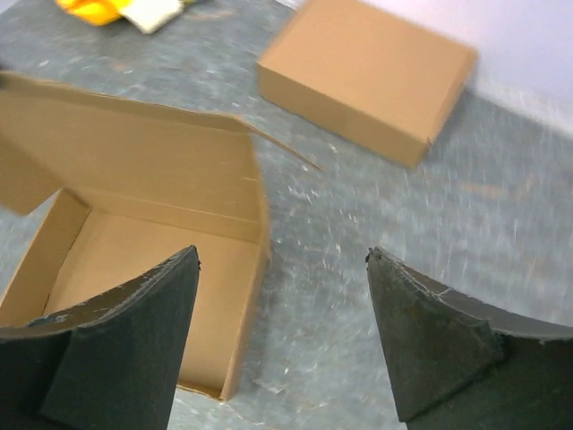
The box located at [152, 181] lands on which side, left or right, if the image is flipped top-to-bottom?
left
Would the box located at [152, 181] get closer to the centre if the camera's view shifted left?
yes
